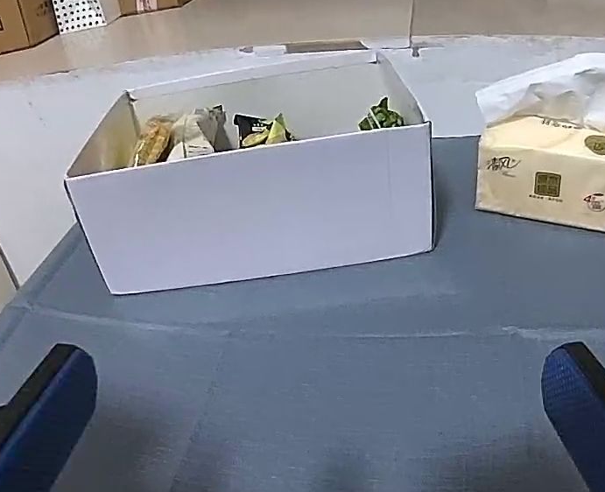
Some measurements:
> Please determine how far apart point (55, 162) and point (29, 18) are. Answer in m. Format: JSON
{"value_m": 0.316}
> Which is nearer to the camera, would you say: point (115, 282) or point (159, 174)? Format: JSON
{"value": "point (159, 174)"}
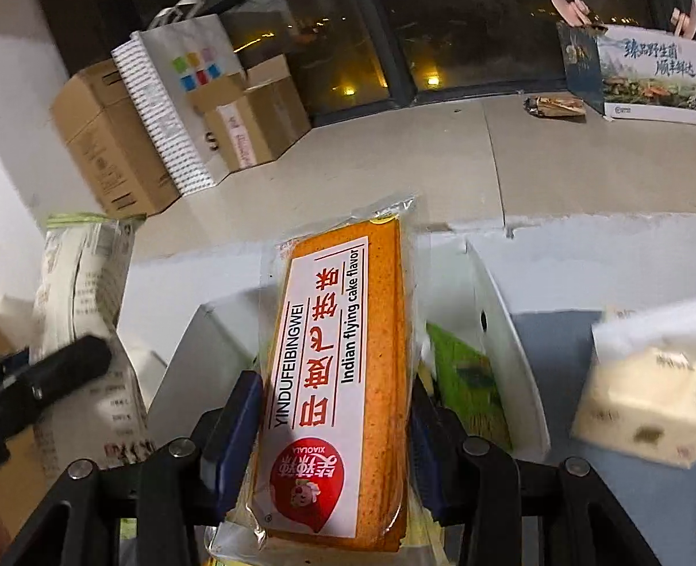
> Please determine how far apart point (311, 123) and point (153, 102) are. Answer in m. Format: JSON
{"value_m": 0.402}
> Which is nearer to the camera, would you say: point (580, 280) or point (153, 102)? Format: JSON
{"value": "point (580, 280)"}
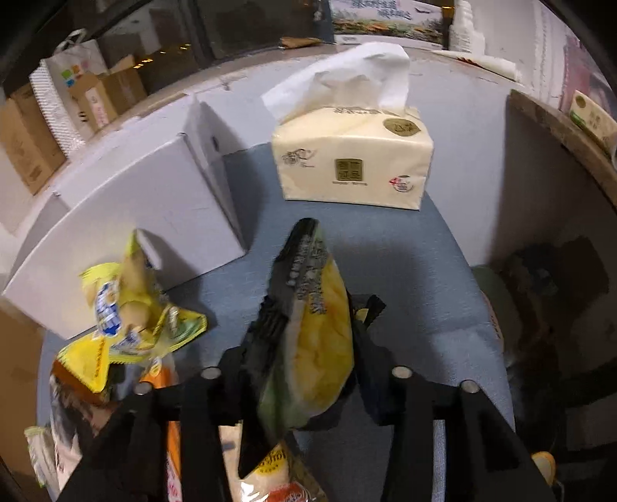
> Please determine how far apart point (439, 385) and point (146, 97) are. Answer in m. Format: JSON
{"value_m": 0.975}
> Which is nearer to the camera, would you say: point (238, 206) or point (268, 148)? Format: JSON
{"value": "point (238, 206)"}
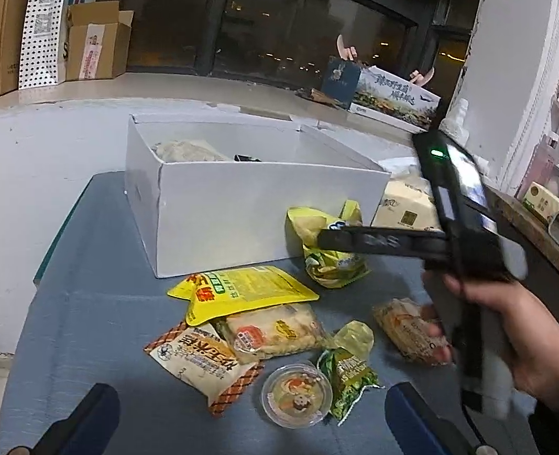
> Please determine how far apart point (84, 209) and point (98, 81) are. Answer in m. Format: JSON
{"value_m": 0.448}
> Which is nearer to the camera, would you say: point (98, 81) or point (84, 209)? Format: JSON
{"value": "point (84, 209)"}
